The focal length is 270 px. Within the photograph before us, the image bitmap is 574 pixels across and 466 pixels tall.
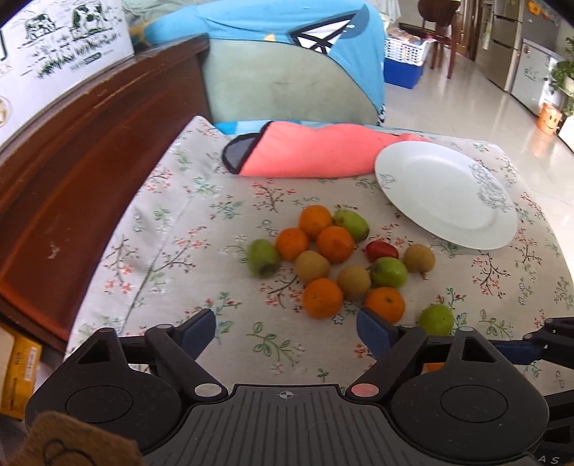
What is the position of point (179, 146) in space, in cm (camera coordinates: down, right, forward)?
(-14.1, -15.1, 33.1)

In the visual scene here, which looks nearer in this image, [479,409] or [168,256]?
[479,409]

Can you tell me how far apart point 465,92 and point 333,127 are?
83.06 inches

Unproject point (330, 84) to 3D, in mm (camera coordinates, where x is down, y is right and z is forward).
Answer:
(-276, 71, 387)

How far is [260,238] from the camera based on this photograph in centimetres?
26.5

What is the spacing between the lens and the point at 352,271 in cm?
20.9

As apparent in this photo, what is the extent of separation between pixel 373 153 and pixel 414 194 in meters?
0.08

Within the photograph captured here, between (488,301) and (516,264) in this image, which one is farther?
(516,264)

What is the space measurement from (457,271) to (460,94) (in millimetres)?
2072

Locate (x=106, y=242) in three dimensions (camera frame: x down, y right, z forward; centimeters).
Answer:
(-0.7, -19.3, 23.9)

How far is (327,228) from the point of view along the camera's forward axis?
0.23m

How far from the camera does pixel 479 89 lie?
66.27 inches

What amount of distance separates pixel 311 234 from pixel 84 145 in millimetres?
239

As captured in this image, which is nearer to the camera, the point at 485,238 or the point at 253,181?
the point at 485,238

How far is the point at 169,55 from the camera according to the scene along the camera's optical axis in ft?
0.85

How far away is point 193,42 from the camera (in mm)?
301

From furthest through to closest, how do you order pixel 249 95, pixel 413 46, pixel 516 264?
pixel 413 46
pixel 249 95
pixel 516 264

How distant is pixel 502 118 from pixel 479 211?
73.18 inches

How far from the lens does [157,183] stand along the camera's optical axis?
288 millimetres

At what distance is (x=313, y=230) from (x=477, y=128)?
5.023 ft

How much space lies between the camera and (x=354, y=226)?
241 millimetres

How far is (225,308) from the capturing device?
220mm

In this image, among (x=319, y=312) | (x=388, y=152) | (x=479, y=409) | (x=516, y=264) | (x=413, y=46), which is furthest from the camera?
(x=413, y=46)
